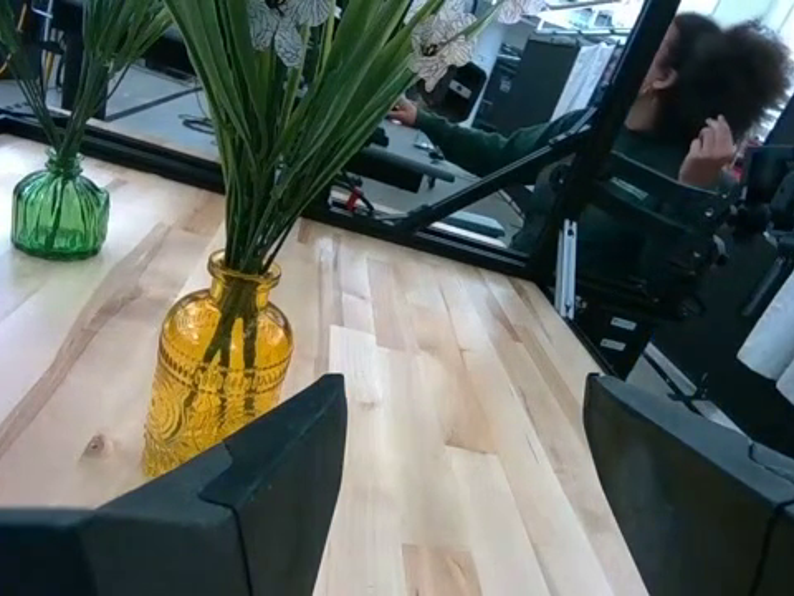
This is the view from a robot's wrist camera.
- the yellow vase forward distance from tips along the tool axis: 12.7 cm
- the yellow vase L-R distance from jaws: 10.2 cm to the left
